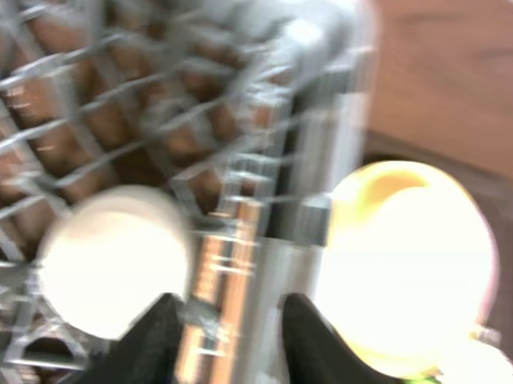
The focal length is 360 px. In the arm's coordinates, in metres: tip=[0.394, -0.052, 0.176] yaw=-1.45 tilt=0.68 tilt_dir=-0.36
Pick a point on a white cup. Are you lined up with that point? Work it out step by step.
White cup: pixel (115, 258)
Going straight down, the gripper lands at: (177, 287)
Gap right in the picture ≈ -0.025 m
Gap up in the picture ≈ 0.011 m
Picture right, in the arm's axes = (cos(yaw), sin(yaw)) = (cos(-1.45), sin(-1.45)) = (0.121, -0.993)
Picture up, in the arm's axes = (-sin(yaw), cos(yaw)) = (0.993, 0.121)
Move = gap right * picture right + gap up * picture up = -0.025 * (0.121, -0.993) + 0.011 * (0.993, 0.121) = (0.008, 0.026) m
New position = tip + move = (0.394, -0.052) + (0.008, 0.026) = (0.402, -0.026) m
Length of the move = sqrt(0.008^2 + 0.026^2) = 0.027 m
Lined up (within 0.02 m)? 0.027 >= 0.02, so no
